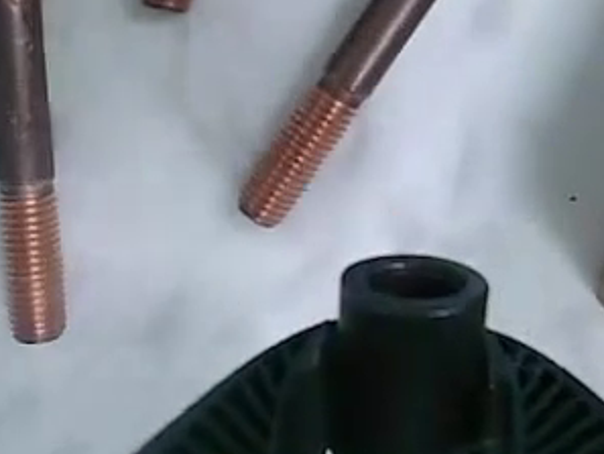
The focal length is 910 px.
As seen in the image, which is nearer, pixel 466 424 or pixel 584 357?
pixel 466 424

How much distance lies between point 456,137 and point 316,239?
0.110ft

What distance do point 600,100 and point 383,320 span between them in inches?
3.28

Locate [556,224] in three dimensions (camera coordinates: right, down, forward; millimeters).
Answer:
(49, 0, 175)

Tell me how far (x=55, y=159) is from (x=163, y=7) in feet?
0.12

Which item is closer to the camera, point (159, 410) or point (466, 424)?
point (466, 424)

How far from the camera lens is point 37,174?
17.3 cm

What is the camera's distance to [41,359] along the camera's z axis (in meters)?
0.19

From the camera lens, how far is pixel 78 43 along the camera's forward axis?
0.587 feet

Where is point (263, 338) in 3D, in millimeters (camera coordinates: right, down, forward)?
(-7, 22, 183)

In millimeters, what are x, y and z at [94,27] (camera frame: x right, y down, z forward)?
(-38, -37, 178)

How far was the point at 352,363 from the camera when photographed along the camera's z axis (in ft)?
0.38

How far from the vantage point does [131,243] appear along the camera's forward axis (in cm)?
18.3

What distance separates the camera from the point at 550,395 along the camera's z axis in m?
0.11

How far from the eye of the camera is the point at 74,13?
178mm

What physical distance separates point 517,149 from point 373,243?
33mm

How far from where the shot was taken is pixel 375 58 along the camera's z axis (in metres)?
0.16

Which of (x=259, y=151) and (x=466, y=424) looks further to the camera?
(x=259, y=151)

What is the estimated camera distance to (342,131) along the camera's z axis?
0.17 m

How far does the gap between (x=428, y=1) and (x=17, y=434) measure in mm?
115
